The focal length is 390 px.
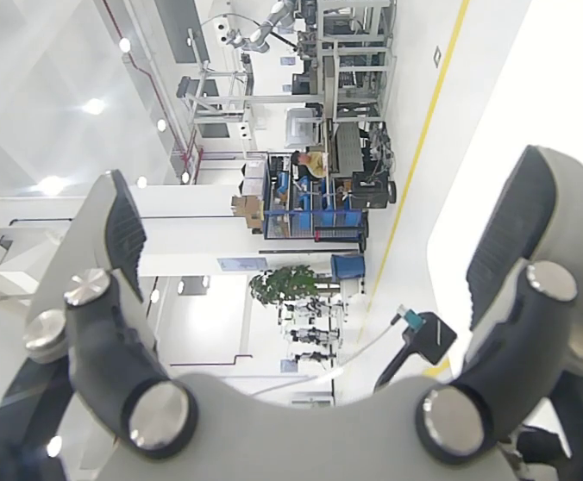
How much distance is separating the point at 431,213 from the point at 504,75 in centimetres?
266.4

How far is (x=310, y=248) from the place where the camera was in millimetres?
6061

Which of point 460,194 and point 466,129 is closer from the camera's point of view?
point 460,194

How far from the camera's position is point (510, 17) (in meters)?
1.570

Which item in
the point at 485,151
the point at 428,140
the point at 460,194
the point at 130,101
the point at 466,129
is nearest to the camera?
the point at 485,151

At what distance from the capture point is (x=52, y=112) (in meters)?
5.268

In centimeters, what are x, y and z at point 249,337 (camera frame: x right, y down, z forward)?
(-74.2, 165.1, 782.2)

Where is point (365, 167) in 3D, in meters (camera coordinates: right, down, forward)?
(0.888, -0.903, 4.482)

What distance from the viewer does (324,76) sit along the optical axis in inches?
158.03

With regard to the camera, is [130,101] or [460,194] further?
[130,101]

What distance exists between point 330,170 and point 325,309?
3.286 meters

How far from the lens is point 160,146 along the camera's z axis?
747.2 cm

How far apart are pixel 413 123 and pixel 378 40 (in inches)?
48.49

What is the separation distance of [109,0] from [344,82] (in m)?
4.197

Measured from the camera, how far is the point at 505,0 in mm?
1574

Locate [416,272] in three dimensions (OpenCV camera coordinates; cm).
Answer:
(113.6, 24.5, 358.0)

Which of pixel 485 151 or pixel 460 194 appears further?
pixel 460 194

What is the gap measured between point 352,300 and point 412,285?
295.0cm

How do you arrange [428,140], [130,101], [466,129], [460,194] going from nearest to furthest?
[460,194] → [466,129] → [428,140] → [130,101]

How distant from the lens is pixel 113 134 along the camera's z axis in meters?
6.440

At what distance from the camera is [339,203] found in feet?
17.790

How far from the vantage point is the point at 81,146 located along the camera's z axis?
5936 mm

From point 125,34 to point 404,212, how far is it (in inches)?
216.19
